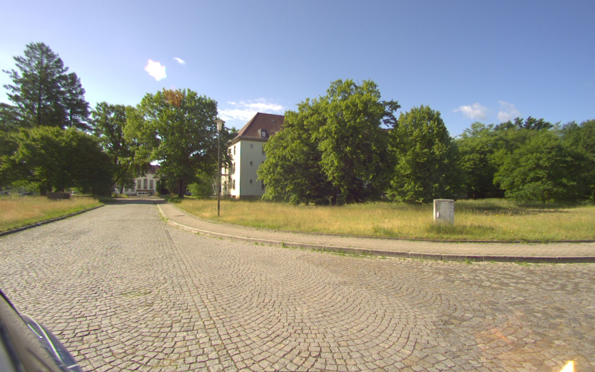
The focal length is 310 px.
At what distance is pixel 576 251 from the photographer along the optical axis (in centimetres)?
798

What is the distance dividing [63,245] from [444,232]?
11.7m

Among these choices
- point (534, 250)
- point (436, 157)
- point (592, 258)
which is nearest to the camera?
point (592, 258)

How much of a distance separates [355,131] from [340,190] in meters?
5.65

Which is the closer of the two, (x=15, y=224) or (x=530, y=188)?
(x=15, y=224)

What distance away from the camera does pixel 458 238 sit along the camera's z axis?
9.38 m

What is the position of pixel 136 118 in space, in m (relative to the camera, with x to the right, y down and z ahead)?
(-23.45, -9.76, 46.48)

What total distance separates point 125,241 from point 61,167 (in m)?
44.3

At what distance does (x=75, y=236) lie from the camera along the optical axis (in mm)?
11114

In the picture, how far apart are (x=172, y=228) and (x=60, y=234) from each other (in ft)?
14.2

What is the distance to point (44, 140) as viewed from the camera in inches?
1741

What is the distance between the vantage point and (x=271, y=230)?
12.2m

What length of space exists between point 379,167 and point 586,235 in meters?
18.2

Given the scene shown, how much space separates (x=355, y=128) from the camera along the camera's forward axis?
2497cm

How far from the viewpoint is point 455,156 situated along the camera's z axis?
3716 centimetres

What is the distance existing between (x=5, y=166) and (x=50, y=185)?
6423 mm

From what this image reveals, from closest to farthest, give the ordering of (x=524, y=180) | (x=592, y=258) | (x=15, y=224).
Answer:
(x=592, y=258) < (x=15, y=224) < (x=524, y=180)

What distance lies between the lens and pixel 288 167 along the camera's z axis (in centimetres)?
2789

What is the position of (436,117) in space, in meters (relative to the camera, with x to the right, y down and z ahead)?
(17.41, -8.03, 37.59)

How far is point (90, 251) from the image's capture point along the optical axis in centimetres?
815

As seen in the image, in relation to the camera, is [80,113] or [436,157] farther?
[80,113]

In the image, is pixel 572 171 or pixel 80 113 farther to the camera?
pixel 80 113

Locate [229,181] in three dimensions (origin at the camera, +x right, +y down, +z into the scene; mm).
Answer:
(-14045, -716, 68119)
